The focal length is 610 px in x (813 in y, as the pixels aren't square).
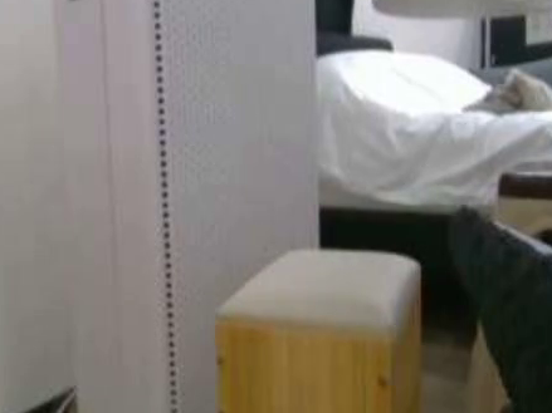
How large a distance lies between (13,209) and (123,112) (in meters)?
0.55

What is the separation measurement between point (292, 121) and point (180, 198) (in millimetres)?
354

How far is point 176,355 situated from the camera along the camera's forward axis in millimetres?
1064

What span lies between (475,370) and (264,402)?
0.79 metres

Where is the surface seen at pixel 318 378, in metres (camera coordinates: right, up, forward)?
(0.052, -0.166, 0.804)

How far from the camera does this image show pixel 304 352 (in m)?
0.81

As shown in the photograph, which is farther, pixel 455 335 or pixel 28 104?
pixel 455 335

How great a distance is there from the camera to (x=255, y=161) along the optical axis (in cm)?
121.8

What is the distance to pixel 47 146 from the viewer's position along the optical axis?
1.47 m

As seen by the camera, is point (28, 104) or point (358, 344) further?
point (28, 104)

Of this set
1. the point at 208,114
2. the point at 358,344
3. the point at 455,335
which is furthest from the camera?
the point at 455,335

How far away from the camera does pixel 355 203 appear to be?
197.6 centimetres

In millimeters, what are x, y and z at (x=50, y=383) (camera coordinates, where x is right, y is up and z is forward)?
(-588, -350, 1523)

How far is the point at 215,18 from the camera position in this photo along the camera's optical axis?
3.588 ft

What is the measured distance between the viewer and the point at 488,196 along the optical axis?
5.806 ft

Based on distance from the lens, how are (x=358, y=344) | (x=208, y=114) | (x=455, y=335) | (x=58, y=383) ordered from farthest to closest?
(x=455, y=335) → (x=58, y=383) → (x=208, y=114) → (x=358, y=344)

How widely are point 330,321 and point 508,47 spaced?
3.88 m

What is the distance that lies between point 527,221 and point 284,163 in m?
0.52

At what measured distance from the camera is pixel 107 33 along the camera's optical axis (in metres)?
1.02

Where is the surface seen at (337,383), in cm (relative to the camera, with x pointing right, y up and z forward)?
(7.4, -16.8, 79.6)

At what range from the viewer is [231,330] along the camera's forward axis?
0.84 metres

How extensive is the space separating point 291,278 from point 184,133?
0.28 meters

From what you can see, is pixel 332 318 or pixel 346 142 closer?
pixel 332 318
